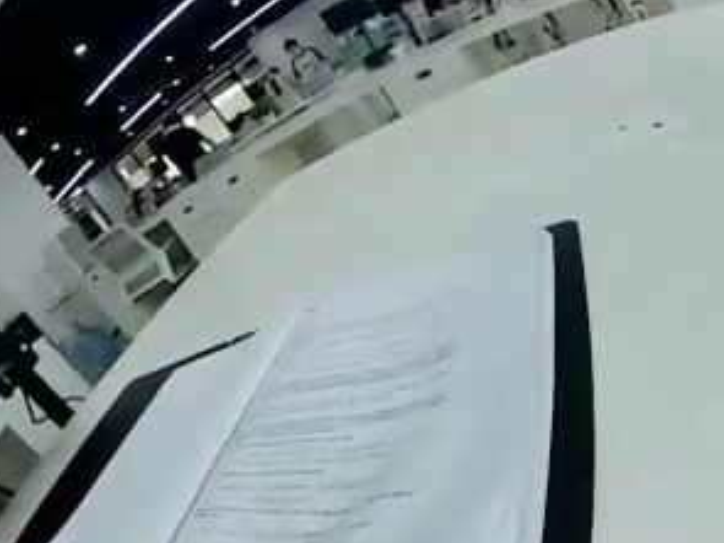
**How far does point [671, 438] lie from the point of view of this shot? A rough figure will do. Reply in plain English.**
15 centimeters, roughly.

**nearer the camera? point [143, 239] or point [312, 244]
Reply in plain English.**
Should be point [312, 244].

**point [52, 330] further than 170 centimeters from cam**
yes

